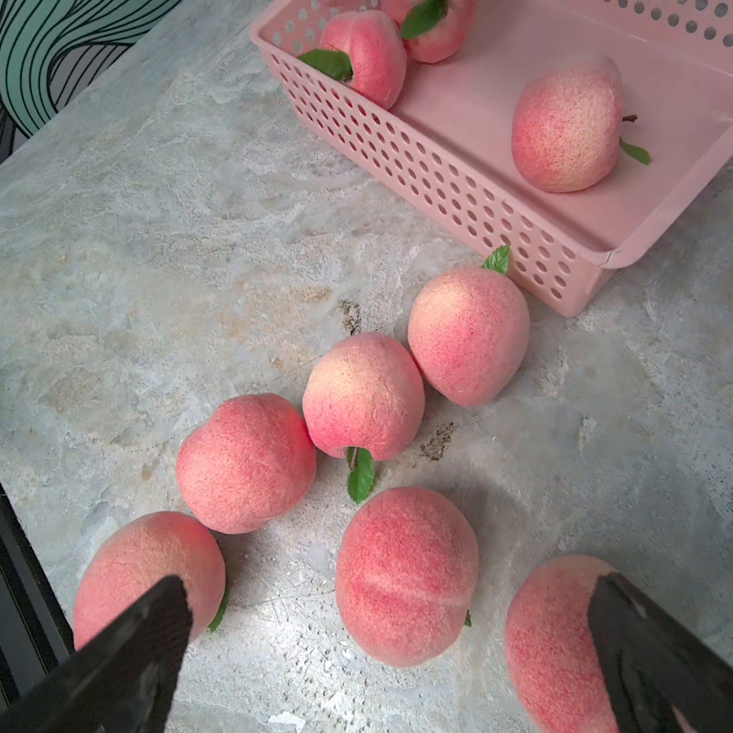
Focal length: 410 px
<question>Moving the pink basket near 711,62 away from the photo's centre by pulling: which side is the puller on, left or right?</question>
<answer>Right.</answer>
<question>Is the pink basket near 711,62 farther from the left or right edge of the photo?</question>
<answer>Left.</answer>
